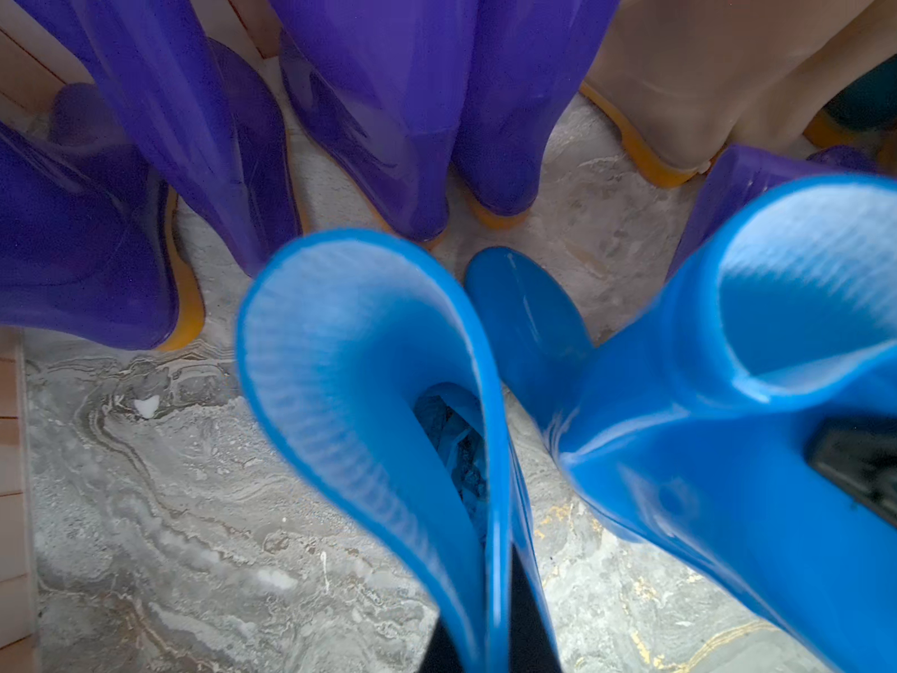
### If you push the glossy purple rubber boot at (373, 59) sideways from its right side, as seen from the camera, does it move away from the gripper or toward the gripper?
away from the gripper

### Supposing the image were spun a quarter turn twice, would the purple rain boot at (70, 262) lie to the left or right of the glossy purple rubber boot at (373, 59)?
right

